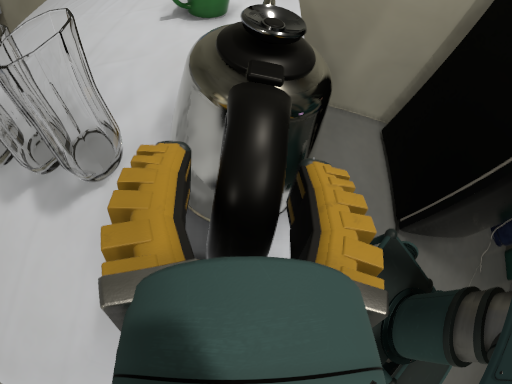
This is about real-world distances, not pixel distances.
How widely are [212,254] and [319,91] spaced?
10.0 centimetres

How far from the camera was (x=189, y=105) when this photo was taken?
0.429ft

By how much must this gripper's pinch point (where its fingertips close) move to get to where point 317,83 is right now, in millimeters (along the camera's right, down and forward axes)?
(40, -58, 6)

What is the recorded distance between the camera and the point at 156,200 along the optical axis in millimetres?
77

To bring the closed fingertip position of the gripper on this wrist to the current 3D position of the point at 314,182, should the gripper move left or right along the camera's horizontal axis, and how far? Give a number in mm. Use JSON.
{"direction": "right", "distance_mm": 32}

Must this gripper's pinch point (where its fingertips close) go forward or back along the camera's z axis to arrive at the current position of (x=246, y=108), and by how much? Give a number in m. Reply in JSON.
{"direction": "back", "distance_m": 0.020}

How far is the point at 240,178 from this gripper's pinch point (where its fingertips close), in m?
0.025

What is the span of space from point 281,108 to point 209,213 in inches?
4.96

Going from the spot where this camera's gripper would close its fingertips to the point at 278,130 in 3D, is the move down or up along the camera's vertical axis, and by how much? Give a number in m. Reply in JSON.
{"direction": "up", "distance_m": 0.023}

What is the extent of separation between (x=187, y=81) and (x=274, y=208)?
0.085 m

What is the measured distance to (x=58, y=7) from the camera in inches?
13.26

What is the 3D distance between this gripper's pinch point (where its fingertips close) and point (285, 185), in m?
0.063

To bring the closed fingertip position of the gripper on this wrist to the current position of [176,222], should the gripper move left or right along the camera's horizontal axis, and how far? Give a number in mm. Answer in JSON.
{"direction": "left", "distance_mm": 19}

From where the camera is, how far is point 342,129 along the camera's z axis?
1.326 metres

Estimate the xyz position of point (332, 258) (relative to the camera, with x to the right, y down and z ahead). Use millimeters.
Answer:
(24, 20, 72)

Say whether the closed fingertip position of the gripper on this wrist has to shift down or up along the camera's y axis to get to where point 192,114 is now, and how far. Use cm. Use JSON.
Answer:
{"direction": "up", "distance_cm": 4.2}

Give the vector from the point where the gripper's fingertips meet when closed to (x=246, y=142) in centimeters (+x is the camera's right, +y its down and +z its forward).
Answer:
(0.3, -1.7, -2.4)

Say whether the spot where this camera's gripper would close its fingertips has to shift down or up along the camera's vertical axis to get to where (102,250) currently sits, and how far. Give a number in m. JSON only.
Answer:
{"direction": "down", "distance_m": 0.018}

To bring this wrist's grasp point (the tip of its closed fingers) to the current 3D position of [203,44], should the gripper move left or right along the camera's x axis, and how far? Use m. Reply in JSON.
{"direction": "left", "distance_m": 0.024}

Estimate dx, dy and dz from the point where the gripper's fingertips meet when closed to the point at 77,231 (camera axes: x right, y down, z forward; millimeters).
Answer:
(-166, 40, 76)
